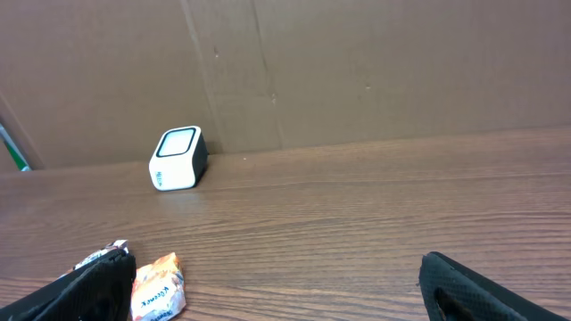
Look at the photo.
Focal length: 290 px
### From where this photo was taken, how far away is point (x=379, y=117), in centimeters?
58.4 cm.

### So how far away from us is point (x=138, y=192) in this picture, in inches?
23.3 in.

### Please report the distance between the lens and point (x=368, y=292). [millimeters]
289 mm.

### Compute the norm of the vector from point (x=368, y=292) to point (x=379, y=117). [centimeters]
38.3 cm.

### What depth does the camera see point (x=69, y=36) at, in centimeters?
65.7 cm.

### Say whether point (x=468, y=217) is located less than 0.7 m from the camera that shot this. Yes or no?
Yes.

